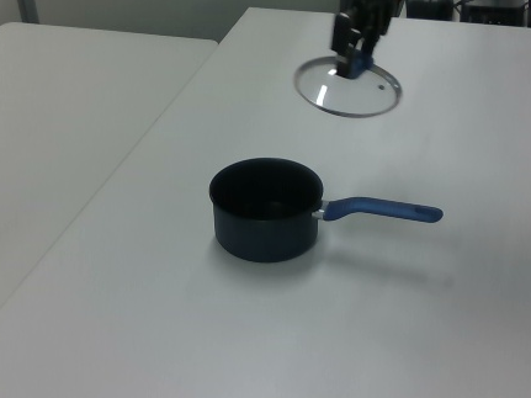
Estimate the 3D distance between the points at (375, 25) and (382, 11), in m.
0.027
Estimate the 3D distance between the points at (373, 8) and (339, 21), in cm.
6.9
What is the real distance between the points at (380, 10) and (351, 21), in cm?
7.2
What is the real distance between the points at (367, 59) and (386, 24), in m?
0.060
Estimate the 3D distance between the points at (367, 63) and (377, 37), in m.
0.044
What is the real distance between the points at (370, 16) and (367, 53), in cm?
9.2
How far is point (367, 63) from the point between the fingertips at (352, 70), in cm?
3.2
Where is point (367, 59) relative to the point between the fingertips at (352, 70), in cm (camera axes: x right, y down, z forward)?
2.5, -1.9, 1.0
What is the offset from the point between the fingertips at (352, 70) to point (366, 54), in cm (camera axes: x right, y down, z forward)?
2.3, -2.7, 0.8
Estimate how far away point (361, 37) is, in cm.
109.7
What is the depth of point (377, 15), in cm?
110.9
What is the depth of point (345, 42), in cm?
108.0
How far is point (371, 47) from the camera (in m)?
1.162
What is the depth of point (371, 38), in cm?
115.8
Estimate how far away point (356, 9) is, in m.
1.079
